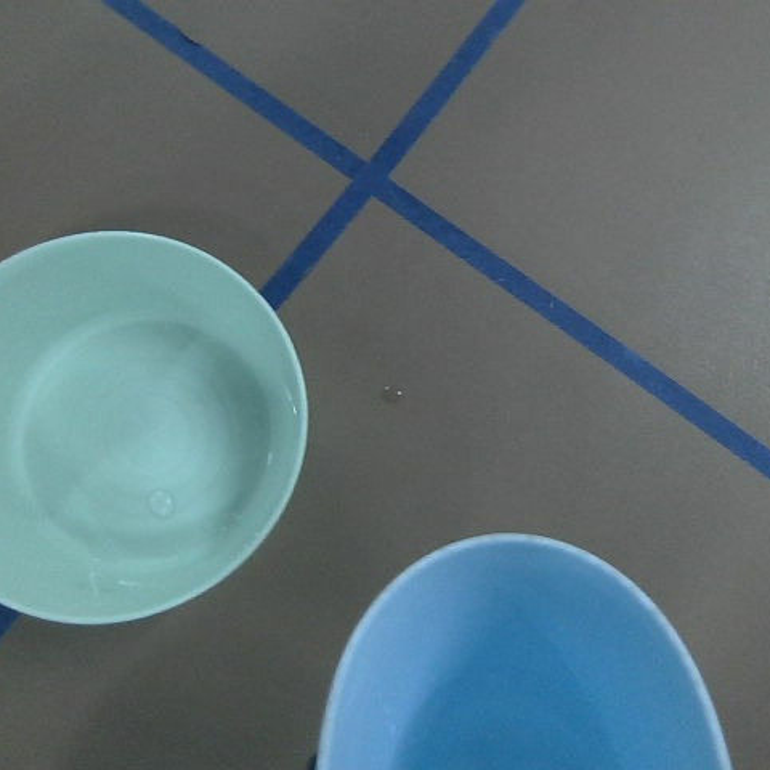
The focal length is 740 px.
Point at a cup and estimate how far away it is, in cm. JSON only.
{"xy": [121, 409], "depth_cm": 26.6}
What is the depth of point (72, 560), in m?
0.248
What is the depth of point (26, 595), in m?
0.217
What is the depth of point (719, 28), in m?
0.326
